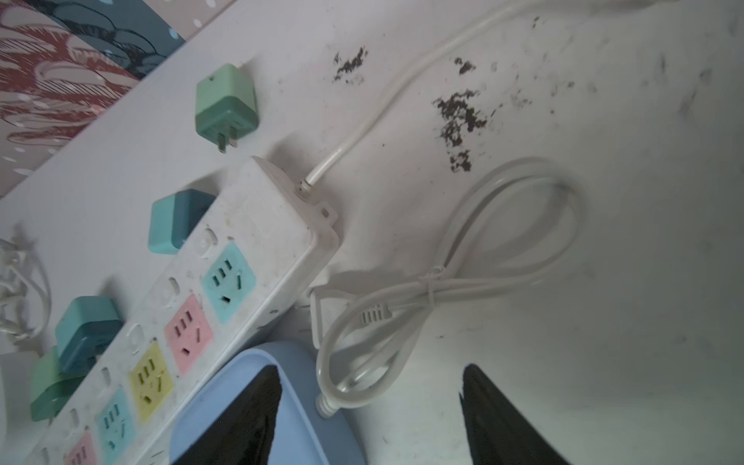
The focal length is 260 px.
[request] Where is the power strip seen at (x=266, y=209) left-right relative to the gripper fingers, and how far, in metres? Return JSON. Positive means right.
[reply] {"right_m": -0.06}
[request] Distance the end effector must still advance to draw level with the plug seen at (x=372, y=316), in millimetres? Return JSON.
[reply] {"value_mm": 44}
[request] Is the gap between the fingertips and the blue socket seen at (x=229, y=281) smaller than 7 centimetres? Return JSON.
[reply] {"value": false}
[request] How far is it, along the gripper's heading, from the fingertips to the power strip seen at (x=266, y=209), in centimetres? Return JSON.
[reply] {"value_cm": 8}
